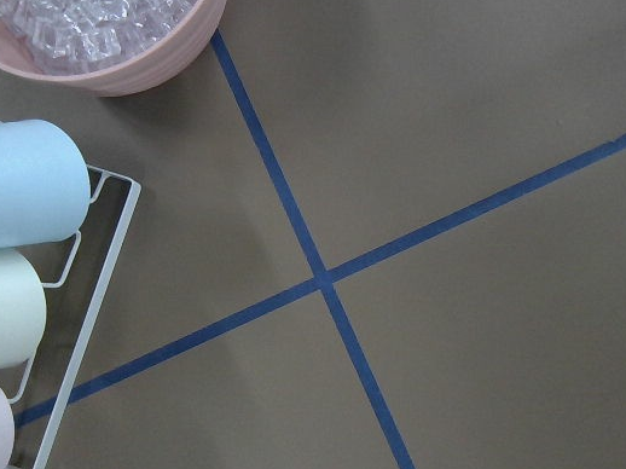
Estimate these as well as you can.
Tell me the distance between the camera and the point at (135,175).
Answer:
I'd say 437 mm.
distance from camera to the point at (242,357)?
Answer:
It's 405 mm away.
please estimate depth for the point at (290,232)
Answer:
It's about 417 mm away.
